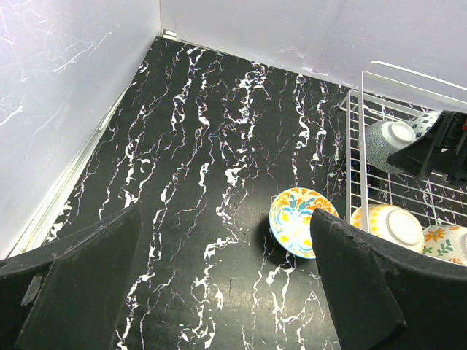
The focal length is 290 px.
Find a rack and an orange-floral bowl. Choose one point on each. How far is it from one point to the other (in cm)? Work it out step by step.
Rack: pixel (435, 202), depth: about 58.6 cm
Orange-floral bowl: pixel (290, 211), depth: about 50.6 cm
Offset across the image: about 31.9 cm
Depth offset = 58.6 - 50.6 = 8.0 cm
Straight-line distance = sqrt(offset across the image^2 + depth offset^2) = sqrt(31.9^2 + 8.0^2) = 32.9 cm
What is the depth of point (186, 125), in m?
0.584
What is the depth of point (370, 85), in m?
0.722
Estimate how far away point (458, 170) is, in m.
0.391
